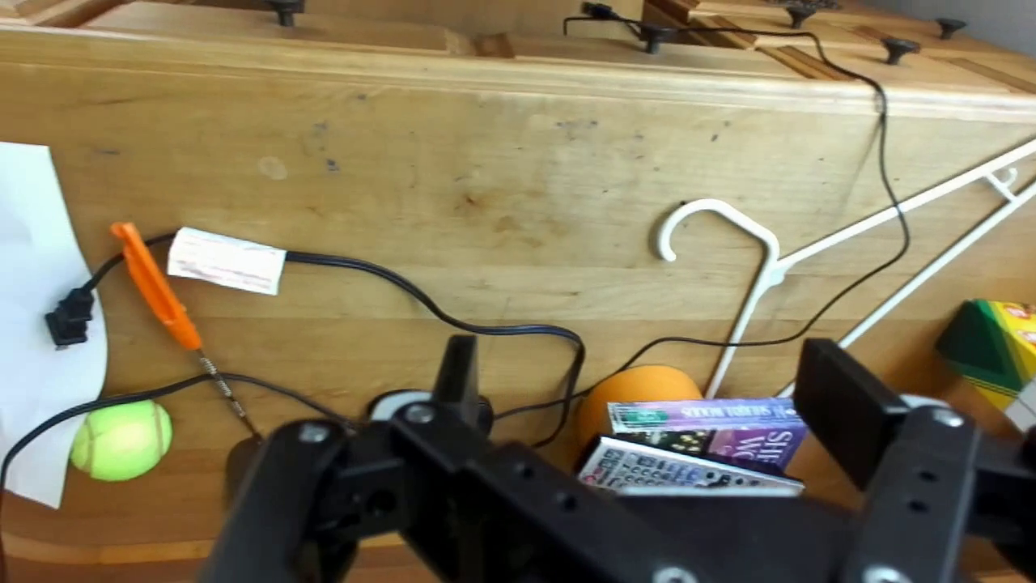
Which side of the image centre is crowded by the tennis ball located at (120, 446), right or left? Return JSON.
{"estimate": "left"}
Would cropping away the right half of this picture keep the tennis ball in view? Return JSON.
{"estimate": "yes"}
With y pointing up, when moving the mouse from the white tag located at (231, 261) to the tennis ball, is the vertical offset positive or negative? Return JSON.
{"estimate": "negative"}
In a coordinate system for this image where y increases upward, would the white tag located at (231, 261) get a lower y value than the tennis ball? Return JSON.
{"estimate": "no"}
